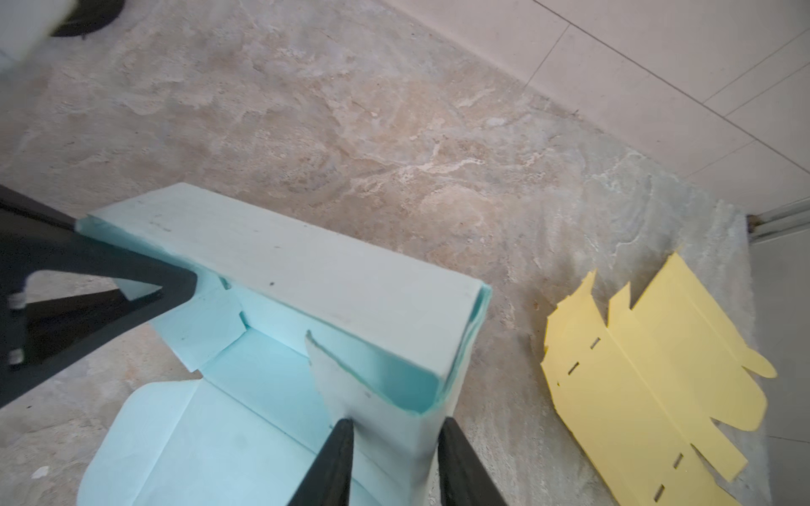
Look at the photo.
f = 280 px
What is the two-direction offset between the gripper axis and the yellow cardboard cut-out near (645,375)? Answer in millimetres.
305 mm right and 164 mm down

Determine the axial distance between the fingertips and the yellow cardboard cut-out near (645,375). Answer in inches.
7.3 in

